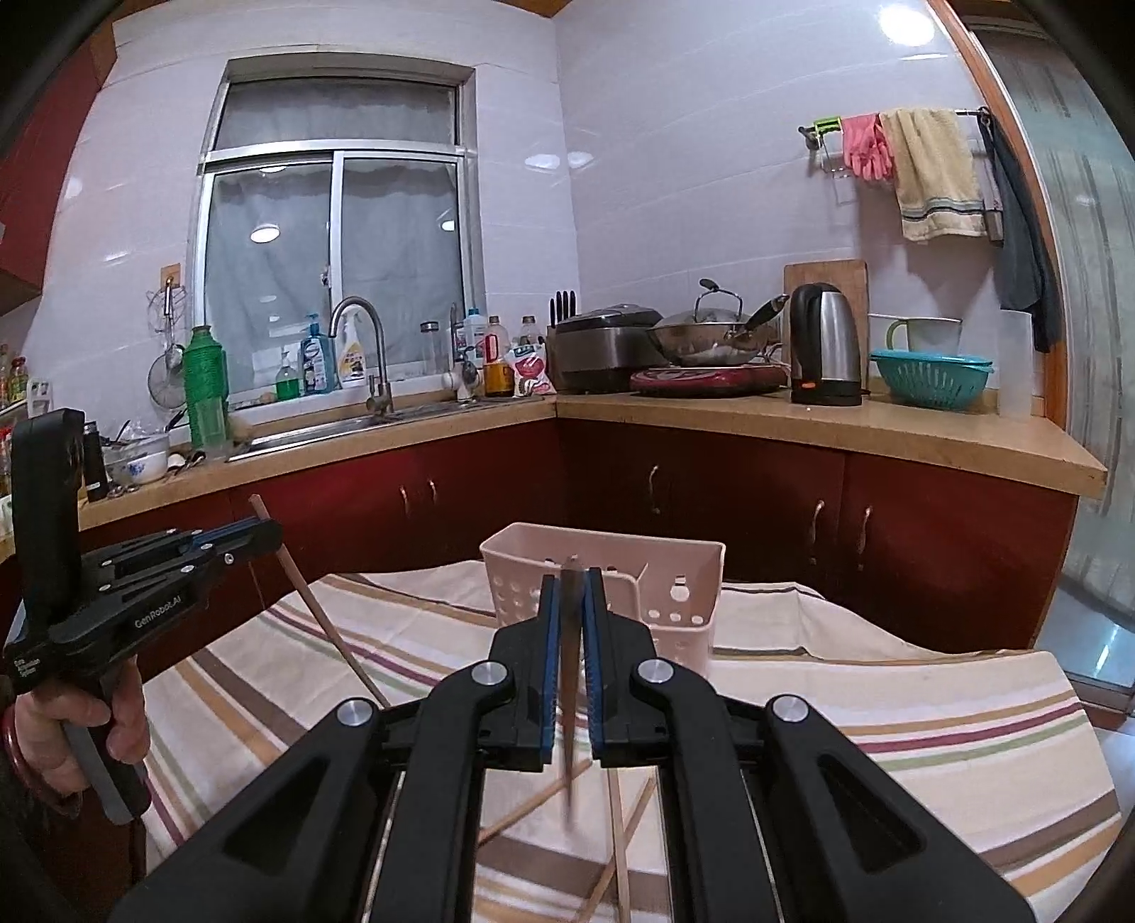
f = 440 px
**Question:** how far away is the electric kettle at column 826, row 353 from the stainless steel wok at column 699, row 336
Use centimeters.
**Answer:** About 32.3 centimeters

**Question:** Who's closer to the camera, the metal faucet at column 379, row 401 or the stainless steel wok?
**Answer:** The stainless steel wok

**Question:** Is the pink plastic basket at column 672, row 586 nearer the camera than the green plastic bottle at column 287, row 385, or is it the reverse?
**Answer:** The pink plastic basket

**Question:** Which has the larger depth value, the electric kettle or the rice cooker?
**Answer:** The rice cooker

